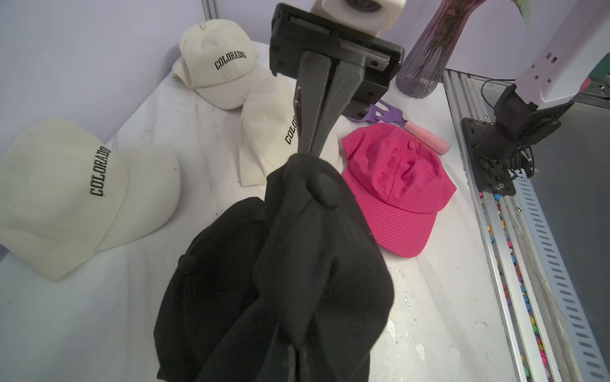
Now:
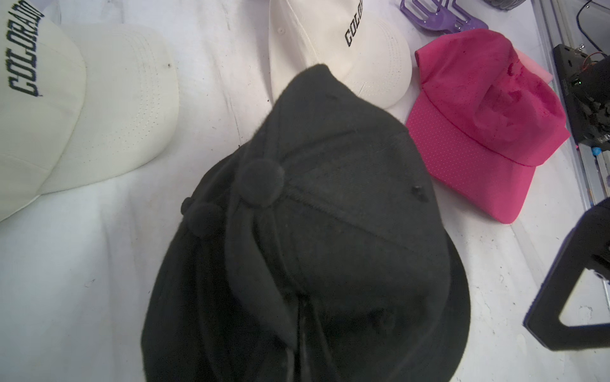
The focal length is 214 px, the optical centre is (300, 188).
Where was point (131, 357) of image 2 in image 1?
[136, 354]
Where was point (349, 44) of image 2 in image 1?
[289, 143]
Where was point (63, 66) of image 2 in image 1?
[117, 178]
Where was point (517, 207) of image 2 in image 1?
[419, 245]
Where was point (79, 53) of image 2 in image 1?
[126, 167]
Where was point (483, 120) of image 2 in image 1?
[382, 184]
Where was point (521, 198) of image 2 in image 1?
[422, 237]
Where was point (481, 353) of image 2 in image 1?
[385, 358]
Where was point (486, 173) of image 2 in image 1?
[387, 221]
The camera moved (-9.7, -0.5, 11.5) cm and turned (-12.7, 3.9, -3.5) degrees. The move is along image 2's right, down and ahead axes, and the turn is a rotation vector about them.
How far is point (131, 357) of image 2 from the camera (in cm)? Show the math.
In image 1: (136, 354)
Lens distortion: small, but non-square pixels can throw off triangulation
Depth by eye ≈ 16.1 cm
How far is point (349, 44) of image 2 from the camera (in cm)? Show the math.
In image 1: (289, 143)
Lens distortion: small, but non-square pixels can throw off triangulation
Depth by eye ≈ 25.6 cm
